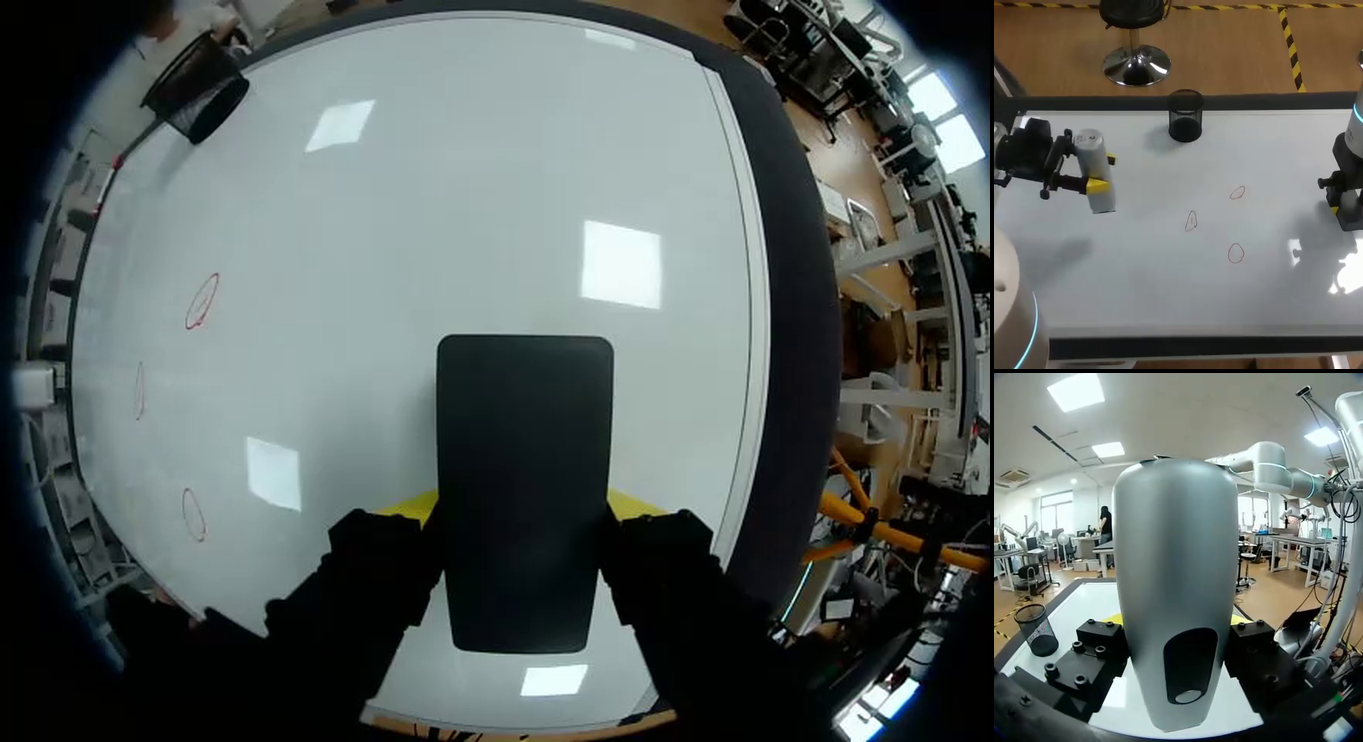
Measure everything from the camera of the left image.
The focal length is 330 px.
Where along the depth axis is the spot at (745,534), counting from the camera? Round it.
14 centimeters
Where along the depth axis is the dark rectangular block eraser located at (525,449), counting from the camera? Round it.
8 centimeters
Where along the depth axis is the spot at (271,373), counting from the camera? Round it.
13 centimeters
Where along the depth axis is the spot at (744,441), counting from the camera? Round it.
14 centimeters
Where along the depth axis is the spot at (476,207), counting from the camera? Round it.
14 centimeters
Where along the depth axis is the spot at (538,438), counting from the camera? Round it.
8 centimeters
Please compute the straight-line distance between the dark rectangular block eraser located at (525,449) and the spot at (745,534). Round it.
17 centimeters
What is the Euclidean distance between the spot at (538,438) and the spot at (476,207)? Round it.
11 centimeters
